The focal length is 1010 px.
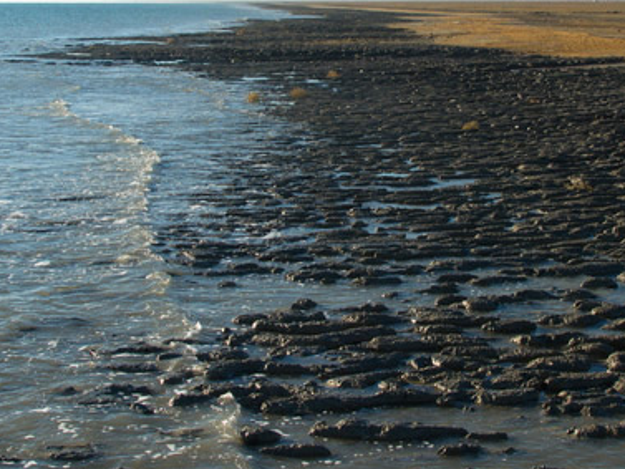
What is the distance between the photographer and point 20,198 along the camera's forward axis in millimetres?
22547

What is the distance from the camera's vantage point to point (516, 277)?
49.1 ft

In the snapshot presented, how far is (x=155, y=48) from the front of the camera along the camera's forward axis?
77.2m

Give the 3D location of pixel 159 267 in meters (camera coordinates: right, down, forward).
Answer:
(-2.39, 0.50, 16.36)

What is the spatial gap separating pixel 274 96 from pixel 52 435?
32.6 m

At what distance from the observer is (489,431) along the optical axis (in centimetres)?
979

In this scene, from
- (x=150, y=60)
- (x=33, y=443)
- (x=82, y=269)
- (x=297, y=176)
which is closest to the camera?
(x=33, y=443)

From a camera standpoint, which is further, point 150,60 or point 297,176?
point 150,60

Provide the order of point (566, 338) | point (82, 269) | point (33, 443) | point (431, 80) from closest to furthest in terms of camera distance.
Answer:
point (33, 443)
point (566, 338)
point (82, 269)
point (431, 80)

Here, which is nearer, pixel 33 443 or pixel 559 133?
pixel 33 443

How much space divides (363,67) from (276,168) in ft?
103

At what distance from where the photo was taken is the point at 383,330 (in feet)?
41.9

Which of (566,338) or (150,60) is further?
(150,60)

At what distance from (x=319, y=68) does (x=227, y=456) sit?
47764 millimetres

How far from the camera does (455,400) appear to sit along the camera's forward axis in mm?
10557

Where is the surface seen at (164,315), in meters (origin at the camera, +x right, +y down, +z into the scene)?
(-1.96, 1.07, 13.97)

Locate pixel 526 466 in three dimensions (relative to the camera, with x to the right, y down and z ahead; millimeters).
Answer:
(1903, 2052, 8993)

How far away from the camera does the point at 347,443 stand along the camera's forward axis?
32.0 ft

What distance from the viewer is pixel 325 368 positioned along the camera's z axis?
1163cm

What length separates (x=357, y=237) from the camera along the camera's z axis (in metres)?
17.9

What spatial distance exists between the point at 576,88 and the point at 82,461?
34185mm

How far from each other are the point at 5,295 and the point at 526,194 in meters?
10.6

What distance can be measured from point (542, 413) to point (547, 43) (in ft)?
200
